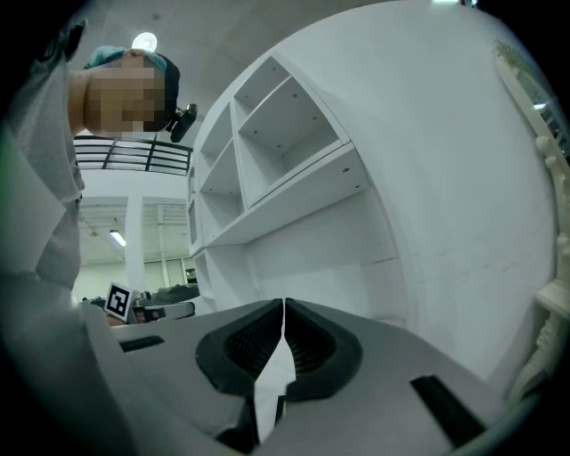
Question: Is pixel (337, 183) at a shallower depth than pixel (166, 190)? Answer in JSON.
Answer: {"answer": true}

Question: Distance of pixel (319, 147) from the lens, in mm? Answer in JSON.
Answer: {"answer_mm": 461}

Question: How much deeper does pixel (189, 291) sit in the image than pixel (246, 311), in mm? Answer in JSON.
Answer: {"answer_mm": 884}

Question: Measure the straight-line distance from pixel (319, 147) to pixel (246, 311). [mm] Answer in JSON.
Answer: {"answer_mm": 558}

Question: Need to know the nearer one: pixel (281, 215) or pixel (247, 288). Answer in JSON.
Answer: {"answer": "pixel (281, 215)"}

